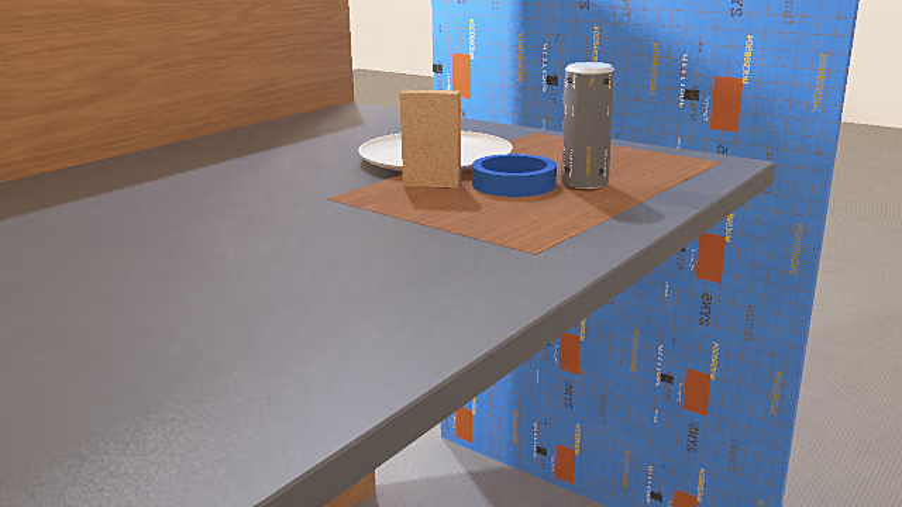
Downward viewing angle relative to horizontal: 21 deg
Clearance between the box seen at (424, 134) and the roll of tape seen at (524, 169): 12 millimeters
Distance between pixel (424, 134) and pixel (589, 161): 183 millimeters
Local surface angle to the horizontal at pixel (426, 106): 90 deg
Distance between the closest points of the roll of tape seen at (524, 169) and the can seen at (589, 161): 6 millimeters
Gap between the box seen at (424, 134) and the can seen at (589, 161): 114 millimeters
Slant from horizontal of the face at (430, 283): 0 deg
